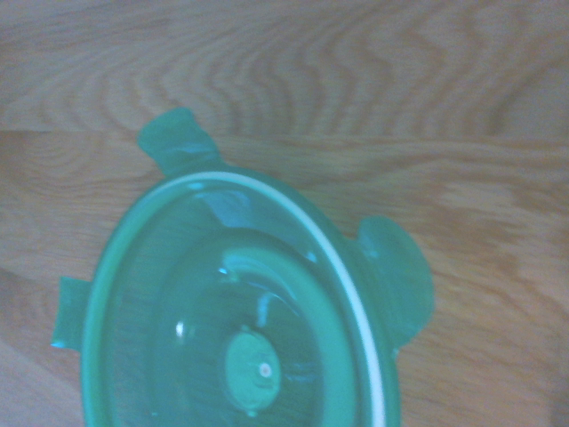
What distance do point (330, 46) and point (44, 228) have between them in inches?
10.15

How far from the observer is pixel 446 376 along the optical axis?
0.189 metres

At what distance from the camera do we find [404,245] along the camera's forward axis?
0.691 feet

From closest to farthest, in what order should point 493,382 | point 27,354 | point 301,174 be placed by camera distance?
point 493,382, point 301,174, point 27,354

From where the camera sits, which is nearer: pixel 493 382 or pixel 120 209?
pixel 493 382

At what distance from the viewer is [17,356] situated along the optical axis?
0.396 metres

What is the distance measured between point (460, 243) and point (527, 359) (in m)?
0.044

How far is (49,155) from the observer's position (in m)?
0.397

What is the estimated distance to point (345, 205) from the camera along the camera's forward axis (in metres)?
0.231

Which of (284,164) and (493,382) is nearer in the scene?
(493,382)

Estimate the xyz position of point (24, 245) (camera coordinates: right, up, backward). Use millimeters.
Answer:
(-195, -27, -407)

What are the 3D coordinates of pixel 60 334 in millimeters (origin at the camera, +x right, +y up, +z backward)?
(-149, -84, -361)

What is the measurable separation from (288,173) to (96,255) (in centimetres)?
16.0

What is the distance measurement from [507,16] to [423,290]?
104mm

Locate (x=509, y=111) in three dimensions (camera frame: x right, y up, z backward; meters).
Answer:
(0.079, 0.034, -0.193)

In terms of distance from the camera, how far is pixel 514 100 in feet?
0.631

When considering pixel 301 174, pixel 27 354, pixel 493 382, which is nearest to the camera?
pixel 493 382

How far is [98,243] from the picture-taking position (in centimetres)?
34.6

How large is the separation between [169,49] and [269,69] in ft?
0.274

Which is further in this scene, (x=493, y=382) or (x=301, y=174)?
(x=301, y=174)

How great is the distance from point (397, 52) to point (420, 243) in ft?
0.262

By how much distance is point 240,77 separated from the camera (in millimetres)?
280

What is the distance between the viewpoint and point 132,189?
0.330 meters
